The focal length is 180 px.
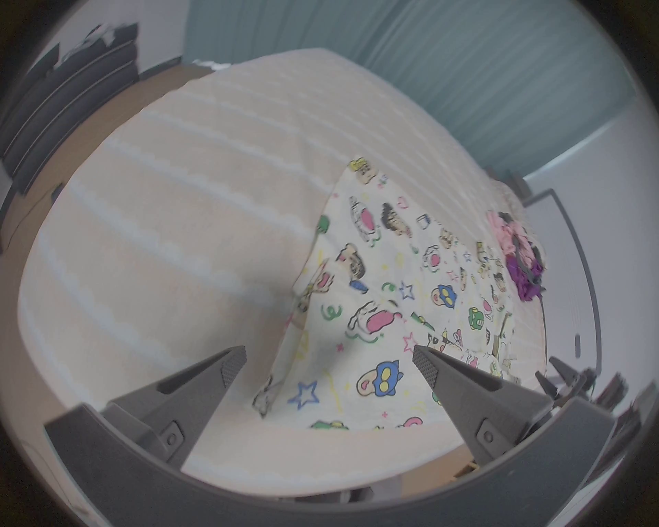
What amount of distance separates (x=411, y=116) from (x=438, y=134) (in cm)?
21.0

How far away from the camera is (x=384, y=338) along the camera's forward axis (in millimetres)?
169

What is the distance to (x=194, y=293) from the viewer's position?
0.406 feet

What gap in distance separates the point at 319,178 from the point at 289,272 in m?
0.134

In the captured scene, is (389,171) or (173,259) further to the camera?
(389,171)

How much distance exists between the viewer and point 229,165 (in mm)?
174

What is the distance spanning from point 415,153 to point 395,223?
30.1 cm

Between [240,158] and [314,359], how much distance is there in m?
0.231

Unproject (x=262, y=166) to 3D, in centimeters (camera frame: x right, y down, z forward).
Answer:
(-8.0, -11.7, 19.1)

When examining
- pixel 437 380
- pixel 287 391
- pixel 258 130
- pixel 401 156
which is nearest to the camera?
pixel 437 380

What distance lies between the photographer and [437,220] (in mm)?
317

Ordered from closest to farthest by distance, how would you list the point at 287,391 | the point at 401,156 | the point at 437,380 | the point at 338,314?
the point at 437,380 → the point at 287,391 → the point at 338,314 → the point at 401,156

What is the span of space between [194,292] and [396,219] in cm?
26.4

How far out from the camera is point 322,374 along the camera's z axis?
13.2 cm

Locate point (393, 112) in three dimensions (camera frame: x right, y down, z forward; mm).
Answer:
(216, -505, 464)

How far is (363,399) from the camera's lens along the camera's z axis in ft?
0.459

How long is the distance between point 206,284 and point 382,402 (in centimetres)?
19.8

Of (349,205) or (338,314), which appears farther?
(349,205)

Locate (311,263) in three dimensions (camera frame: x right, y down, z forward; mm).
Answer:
(-17, 0, 170)

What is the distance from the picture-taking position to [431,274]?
0.823 feet

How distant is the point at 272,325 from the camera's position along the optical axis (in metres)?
0.142

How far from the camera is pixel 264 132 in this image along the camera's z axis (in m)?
0.212
